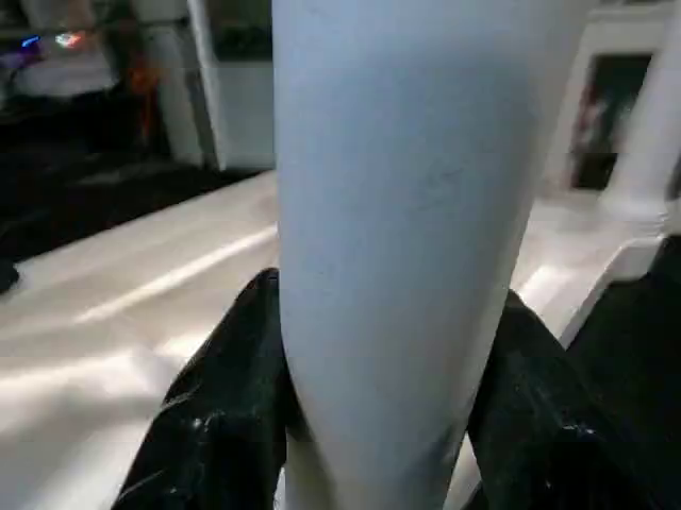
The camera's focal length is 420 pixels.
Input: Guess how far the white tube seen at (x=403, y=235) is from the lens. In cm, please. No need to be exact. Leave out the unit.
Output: 5
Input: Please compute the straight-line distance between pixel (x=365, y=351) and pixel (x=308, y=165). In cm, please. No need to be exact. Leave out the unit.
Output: 3
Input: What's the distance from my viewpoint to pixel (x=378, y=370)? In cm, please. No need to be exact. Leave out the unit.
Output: 6
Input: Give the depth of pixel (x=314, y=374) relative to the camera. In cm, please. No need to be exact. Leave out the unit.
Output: 7
